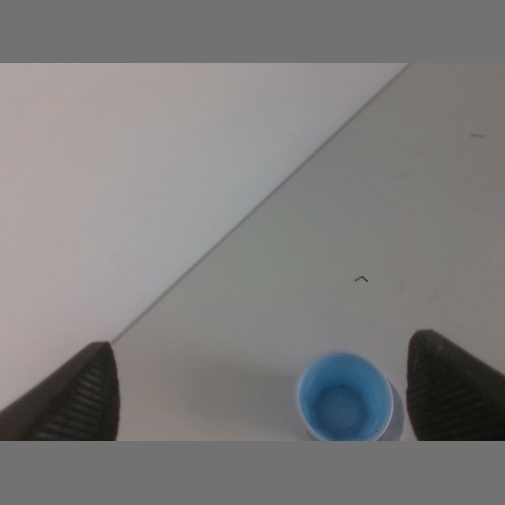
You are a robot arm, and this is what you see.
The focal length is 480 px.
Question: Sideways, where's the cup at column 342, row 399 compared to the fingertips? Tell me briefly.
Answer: Around 81 mm to the right.

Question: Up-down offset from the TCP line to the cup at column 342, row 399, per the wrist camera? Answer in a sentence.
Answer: You need 210 mm down.

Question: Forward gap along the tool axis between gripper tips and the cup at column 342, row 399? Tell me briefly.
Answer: Something like 259 mm.

